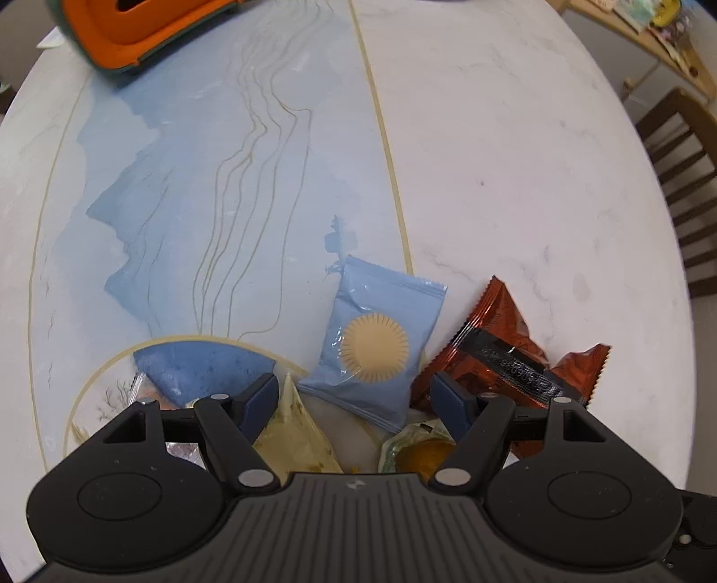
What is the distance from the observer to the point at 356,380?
0.18 meters

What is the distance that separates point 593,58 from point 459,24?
21.2 centimetres

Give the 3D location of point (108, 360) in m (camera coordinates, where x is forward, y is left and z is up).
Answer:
(0.173, 0.161, -0.040)

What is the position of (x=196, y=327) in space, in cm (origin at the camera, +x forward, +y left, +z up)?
(18.3, 9.4, -1.7)

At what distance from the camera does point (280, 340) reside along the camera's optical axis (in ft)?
0.61

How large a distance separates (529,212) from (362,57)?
0.18 meters

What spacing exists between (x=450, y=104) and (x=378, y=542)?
0.27 meters

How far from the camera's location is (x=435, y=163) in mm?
214

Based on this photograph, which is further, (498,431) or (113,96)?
(113,96)

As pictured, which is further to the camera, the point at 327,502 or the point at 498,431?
the point at 498,431

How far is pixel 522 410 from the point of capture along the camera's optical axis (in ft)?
0.30

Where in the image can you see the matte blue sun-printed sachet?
(374, 347)

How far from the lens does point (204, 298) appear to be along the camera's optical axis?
0.611 ft

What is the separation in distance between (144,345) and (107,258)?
0.07m

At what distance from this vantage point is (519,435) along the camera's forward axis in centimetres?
8.8

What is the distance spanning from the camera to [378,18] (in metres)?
0.24

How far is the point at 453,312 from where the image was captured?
0.20 metres

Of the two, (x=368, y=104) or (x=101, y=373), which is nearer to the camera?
(x=101, y=373)
